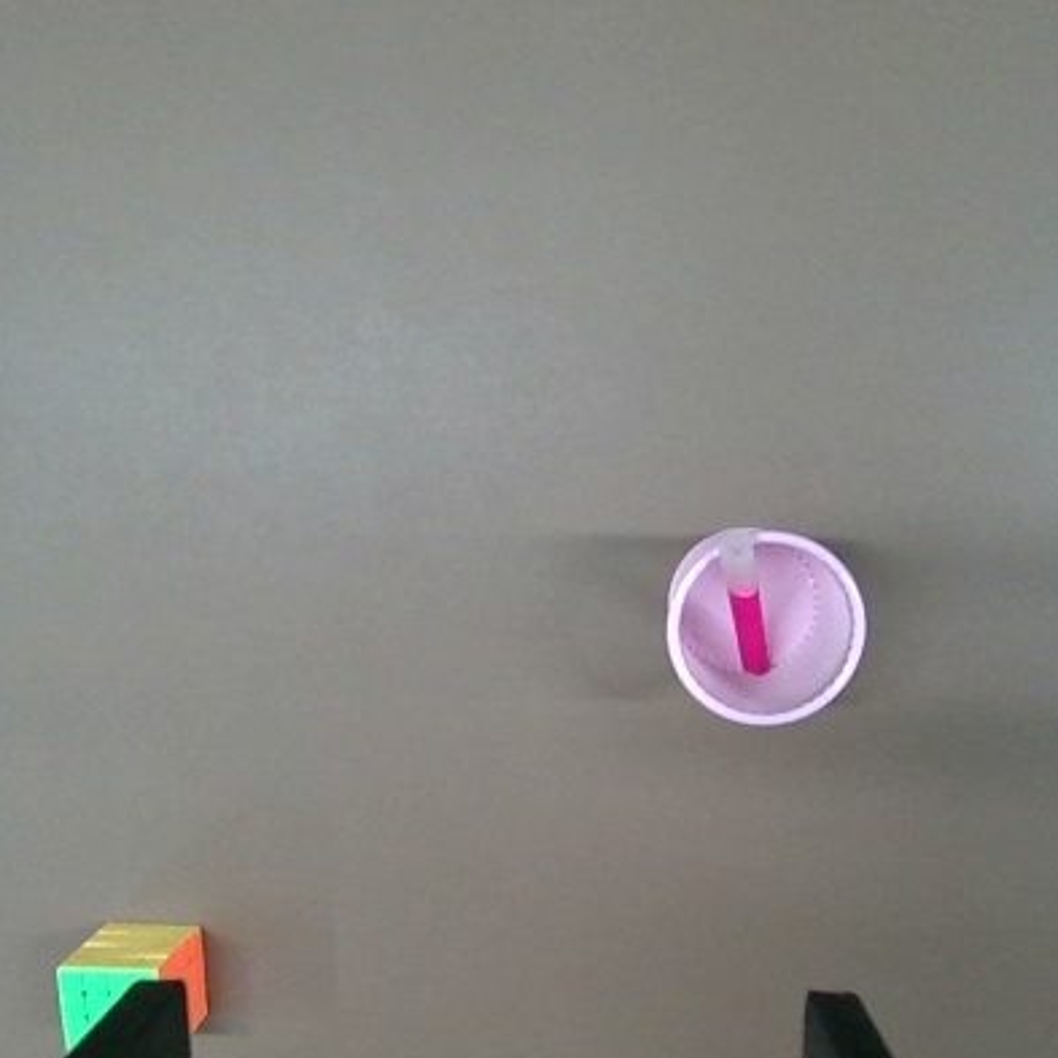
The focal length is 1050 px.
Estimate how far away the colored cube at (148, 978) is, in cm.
56.5
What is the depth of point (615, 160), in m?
0.536
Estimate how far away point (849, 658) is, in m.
0.482
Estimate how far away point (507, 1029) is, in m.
0.628
